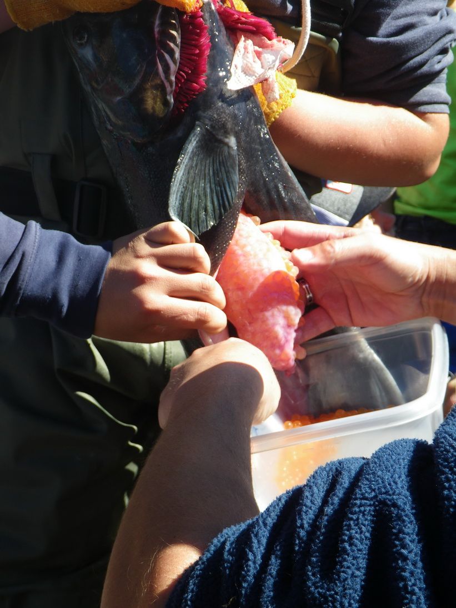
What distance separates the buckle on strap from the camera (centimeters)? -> roughly 90.0 cm
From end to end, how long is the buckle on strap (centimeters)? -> roughly 5.3 cm
